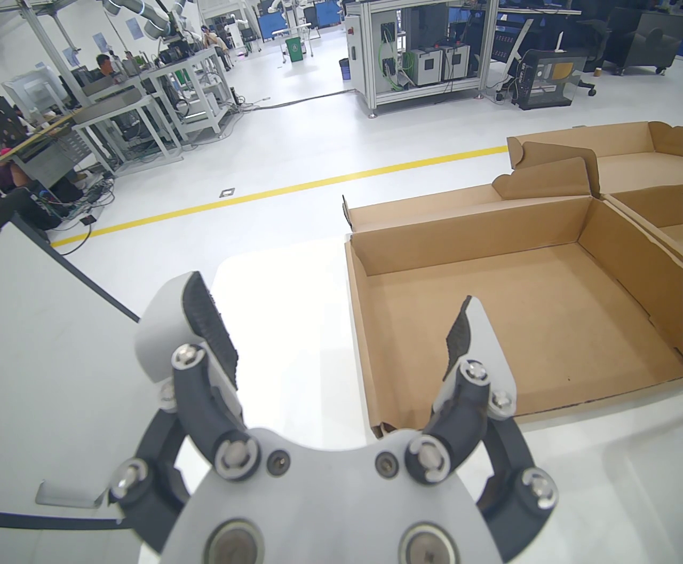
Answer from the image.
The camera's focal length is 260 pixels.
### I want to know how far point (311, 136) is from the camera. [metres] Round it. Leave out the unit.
2.57

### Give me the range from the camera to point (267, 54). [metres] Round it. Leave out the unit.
5.51

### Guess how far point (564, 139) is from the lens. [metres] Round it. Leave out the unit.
0.44

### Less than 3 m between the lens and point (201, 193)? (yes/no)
Yes

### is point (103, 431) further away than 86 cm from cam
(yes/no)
No

